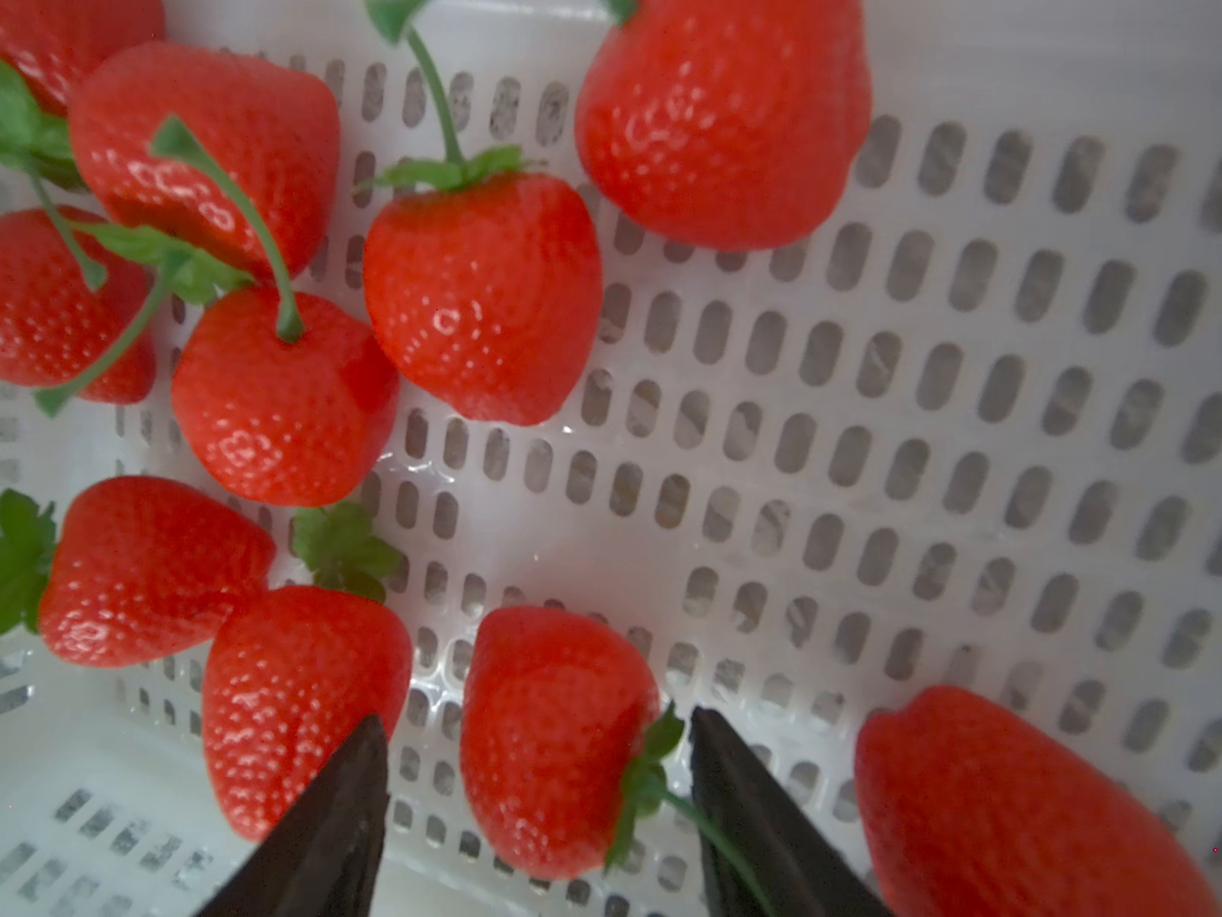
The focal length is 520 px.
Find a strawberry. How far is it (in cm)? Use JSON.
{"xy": [724, 96], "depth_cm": 6.4}
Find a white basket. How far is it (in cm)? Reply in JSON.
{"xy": [924, 448], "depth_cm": 9.3}
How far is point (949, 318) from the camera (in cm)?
8.9
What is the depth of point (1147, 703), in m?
0.091
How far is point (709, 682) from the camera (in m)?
0.112
